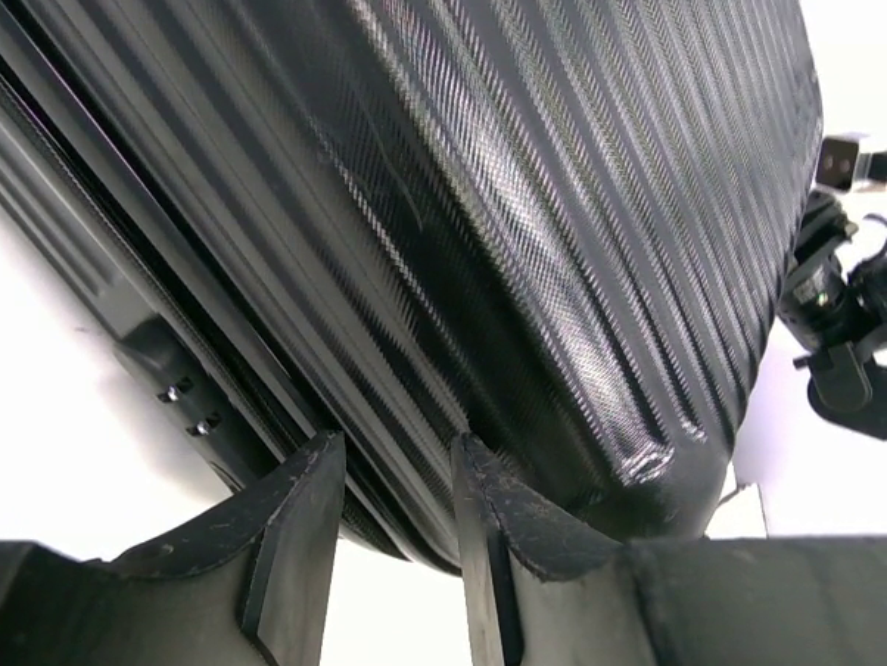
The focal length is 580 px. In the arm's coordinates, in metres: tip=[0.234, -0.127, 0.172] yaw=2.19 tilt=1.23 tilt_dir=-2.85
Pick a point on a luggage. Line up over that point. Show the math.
Luggage: at (417, 224)
Going straight down, the gripper lands at: (385, 428)
Offset right in the image ~ -0.016 m, after correcting for the viewing angle (in raw pixels, the point is right of the landing spot)
Offset up in the image ~ 0.042 m
Image right, in the arm's axes = (cos(yaw), sin(yaw)) = (cos(2.19), sin(2.19)) = (-0.580, 0.814)
Image up, in the arm's axes = (-sin(yaw), cos(yaw)) = (-0.814, -0.580)
Move = offset right * image right + offset up * image up = -0.016 * (-0.580, 0.814) + 0.042 * (-0.814, -0.580) = (-0.025, -0.037) m
New position = tip + move = (0.234, -0.127) + (-0.025, -0.037) = (0.209, -0.164) m
Length of the move = sqrt((-0.025)**2 + (-0.037)**2) = 0.045 m
Lined up before moving (within 0.02 m)? 0.045 >= 0.02, so no
